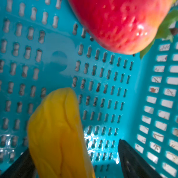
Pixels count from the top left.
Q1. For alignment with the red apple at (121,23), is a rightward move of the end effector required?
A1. yes

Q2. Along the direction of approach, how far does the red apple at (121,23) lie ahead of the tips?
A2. It's 1.4 centimeters.

